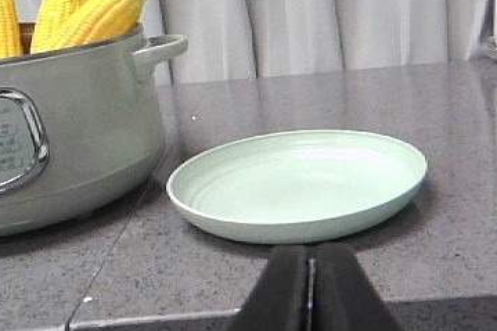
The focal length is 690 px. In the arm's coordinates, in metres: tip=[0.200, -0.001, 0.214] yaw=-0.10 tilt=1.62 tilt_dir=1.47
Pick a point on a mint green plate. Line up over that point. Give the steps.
Mint green plate: pixel (310, 186)
Going straight down, the gripper lands: below the image
Gap right in the image ≈ -0.004 m
Gap up in the image ≈ 0.400 m
Image right, in the arm's axes = (cos(yaw), sin(yaw)) = (cos(-0.10), sin(-0.10)) = (0.995, -0.100)
Image up, in the arm's axes = (-sin(yaw), cos(yaw)) = (0.100, 0.995)
Move = gap right × image right + gap up × image up = -0.004 × (0.995, -0.100) + 0.400 × (0.100, 0.995) = (0.036, 0.398) m
Goal = tip + move = (0.200, -0.001) + (0.036, 0.398) = (0.236, 0.397) m
Length of the move = √(0.036² + 0.398²) = 0.400 m
Lined up before moving (within 0.02 m)? 0.400 ≥ 0.02, so no
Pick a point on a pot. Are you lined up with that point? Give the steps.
Pot: pixel (6, 146)
Going straight down, the gripper lands: below the image
Gap right in the image ≈ -0.205 m
Gap up in the image ≈ 0.329 m
Image right, in the arm's axes = (cos(yaw), sin(yaw)) = (cos(-0.10), sin(-0.10)) = (0.995, -0.100)
Image up, in the arm's axes = (-sin(yaw), cos(yaw)) = (0.100, 0.995)
Move = gap right × image right + gap up × image up = -0.205 × (0.995, -0.100) + 0.329 × (0.100, 0.995) = (-0.171, 0.348) m
Goal = tip + move = (0.200, -0.001) + (-0.171, 0.348) = (0.029, 0.347) m
Length of the move = √((-0.171)² + 0.348²) = 0.388 m
Lined up (within 0.02 m)? 0.388 ≥ 0.02, so no
